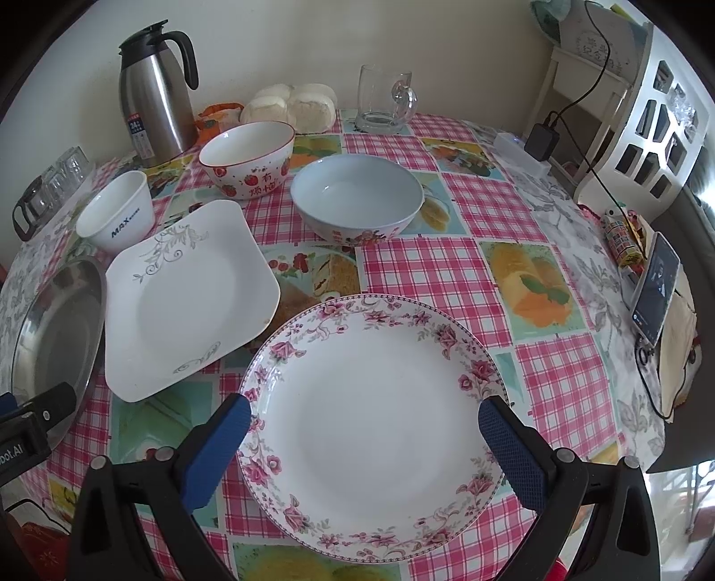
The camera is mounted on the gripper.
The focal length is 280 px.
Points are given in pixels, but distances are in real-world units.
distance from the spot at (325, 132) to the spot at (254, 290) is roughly 0.32 m
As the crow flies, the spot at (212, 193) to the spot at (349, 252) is 0.20 m.
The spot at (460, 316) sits 0.22 m from the camera.
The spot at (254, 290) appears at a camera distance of 0.20 m.
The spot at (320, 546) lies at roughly 0.11 m from the camera.
